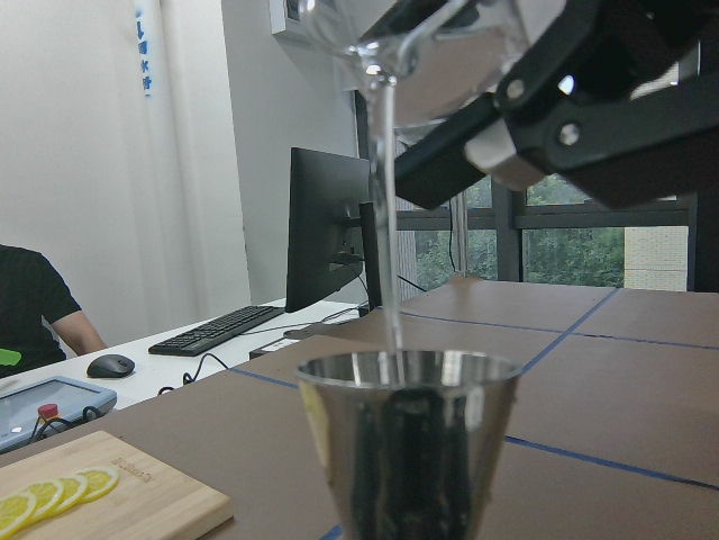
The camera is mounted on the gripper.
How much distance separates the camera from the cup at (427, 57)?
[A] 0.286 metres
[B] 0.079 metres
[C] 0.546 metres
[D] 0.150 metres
[D] 0.150 metres
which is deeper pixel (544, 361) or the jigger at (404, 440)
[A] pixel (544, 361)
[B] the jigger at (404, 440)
[A] pixel (544, 361)
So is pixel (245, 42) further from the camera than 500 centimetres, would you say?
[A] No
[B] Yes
[A] No
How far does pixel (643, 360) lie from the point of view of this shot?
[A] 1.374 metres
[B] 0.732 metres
[B] 0.732 metres
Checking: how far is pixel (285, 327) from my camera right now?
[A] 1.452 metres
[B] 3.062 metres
[A] 1.452 metres
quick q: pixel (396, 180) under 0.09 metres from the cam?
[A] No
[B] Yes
[A] No
